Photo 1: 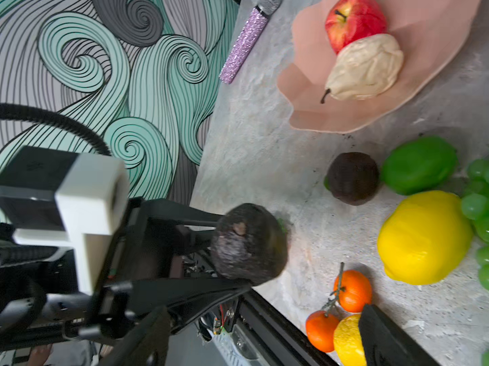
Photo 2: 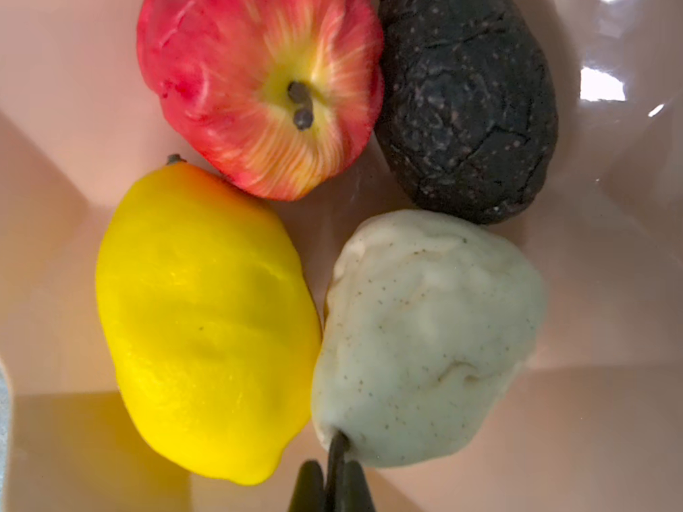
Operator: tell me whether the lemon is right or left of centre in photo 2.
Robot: left
